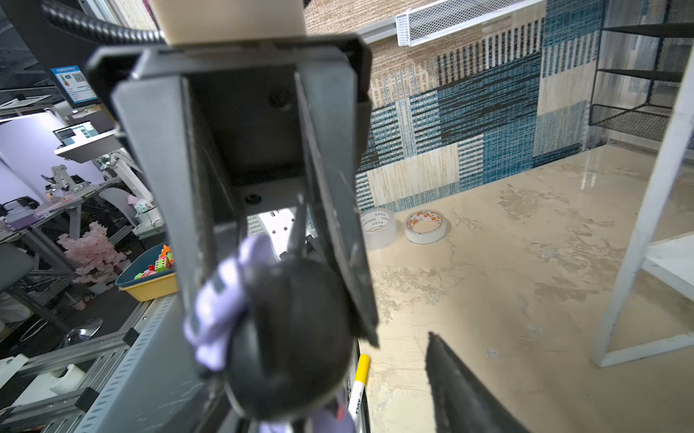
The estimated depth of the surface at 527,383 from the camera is 29 cm.
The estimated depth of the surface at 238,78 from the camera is 8 cm.
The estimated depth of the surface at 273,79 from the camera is 9 cm.
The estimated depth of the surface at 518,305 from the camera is 37 cm.
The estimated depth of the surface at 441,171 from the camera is 69 cm.
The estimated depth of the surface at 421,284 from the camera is 45 cm.
